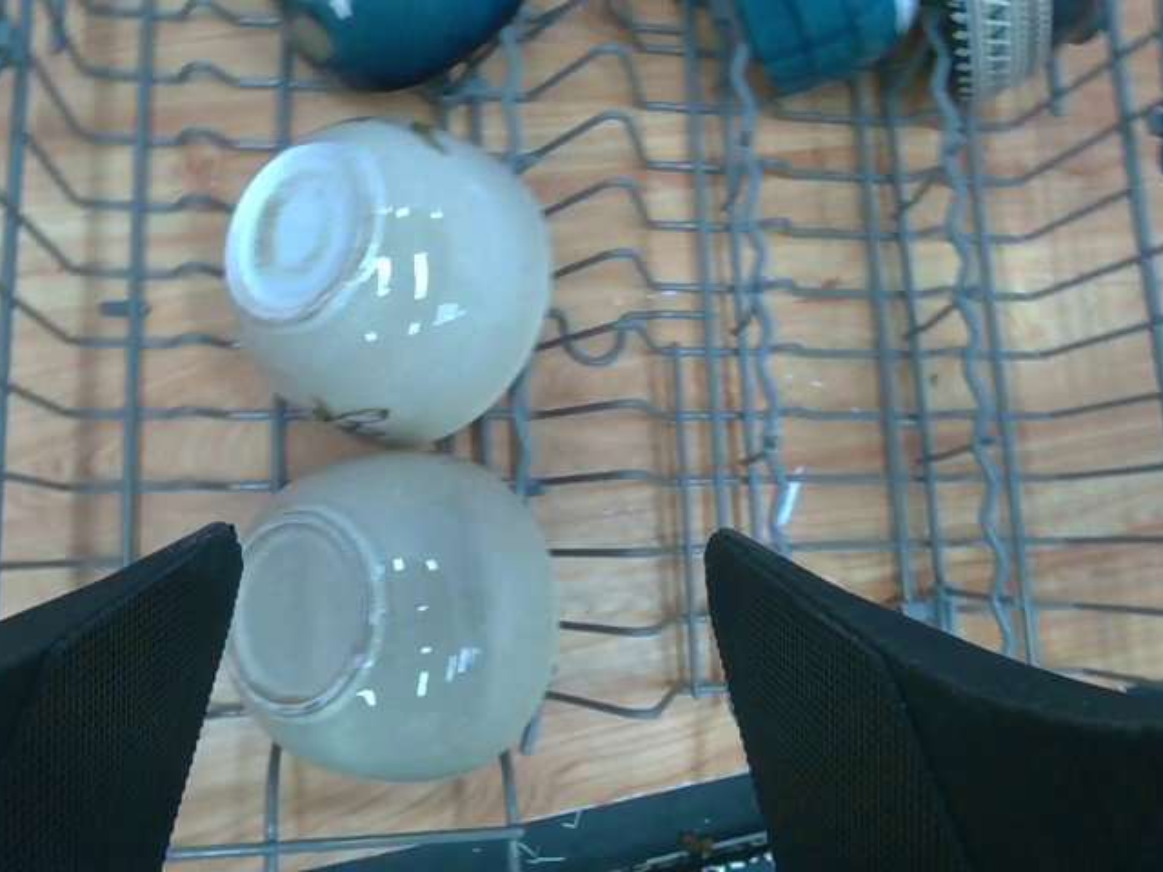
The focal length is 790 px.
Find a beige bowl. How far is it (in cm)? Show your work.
Pixel: (397, 631)
Edge pixels: (393, 453), (393, 780)
Size in pixels = 780 − 453 = 327 px
Physical size ≈ 10.0 cm
Depth = focal length × physical size / size in pixels = 790 × 10.0 / 327 = 24.2 cm
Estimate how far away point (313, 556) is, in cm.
22.8
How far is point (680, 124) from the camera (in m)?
0.364
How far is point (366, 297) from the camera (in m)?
0.235
